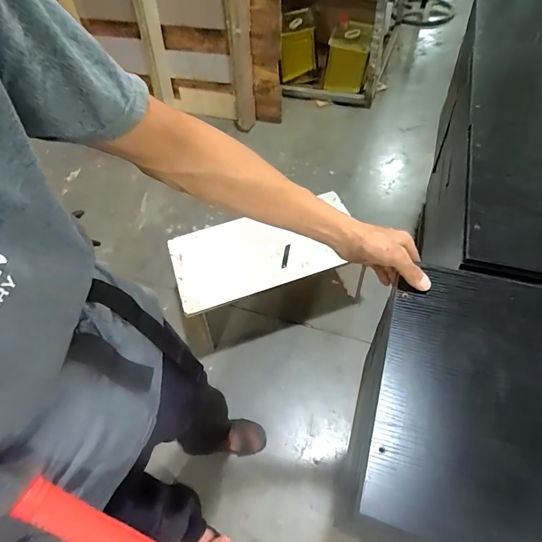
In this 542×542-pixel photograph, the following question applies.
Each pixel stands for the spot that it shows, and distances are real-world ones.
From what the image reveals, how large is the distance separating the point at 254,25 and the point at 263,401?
197.6 cm

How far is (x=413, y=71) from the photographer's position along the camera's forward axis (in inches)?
95.34

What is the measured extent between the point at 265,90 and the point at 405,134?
33.55 inches

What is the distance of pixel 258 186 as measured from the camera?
419 mm

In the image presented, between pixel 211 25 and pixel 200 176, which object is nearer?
pixel 200 176

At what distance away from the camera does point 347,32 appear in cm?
220.6

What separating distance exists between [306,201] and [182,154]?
0.505 feet

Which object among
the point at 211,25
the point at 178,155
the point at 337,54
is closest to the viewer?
the point at 178,155

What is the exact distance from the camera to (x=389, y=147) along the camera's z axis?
207.3 cm

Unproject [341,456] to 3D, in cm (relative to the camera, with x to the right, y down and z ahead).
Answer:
(22.2, 58.8, 118.5)

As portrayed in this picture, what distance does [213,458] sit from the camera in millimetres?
1207

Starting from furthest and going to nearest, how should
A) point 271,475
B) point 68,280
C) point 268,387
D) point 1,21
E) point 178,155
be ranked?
point 268,387 → point 271,475 → point 178,155 → point 68,280 → point 1,21

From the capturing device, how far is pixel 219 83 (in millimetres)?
2379

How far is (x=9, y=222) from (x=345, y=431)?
3.923 feet

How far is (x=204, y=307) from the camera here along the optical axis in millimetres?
1177

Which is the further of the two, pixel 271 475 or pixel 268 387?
pixel 268 387

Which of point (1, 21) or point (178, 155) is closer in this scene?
point (1, 21)

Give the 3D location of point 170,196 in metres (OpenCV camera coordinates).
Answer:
(-0.512, -0.380, 1.903)

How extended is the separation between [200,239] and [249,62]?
4.476 feet

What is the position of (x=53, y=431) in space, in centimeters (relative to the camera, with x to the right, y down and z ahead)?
(-20.6, 15.3, 35.5)

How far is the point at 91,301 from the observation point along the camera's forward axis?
42.8cm

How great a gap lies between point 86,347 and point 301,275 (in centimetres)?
91.0

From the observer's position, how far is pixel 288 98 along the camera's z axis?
8.435 ft
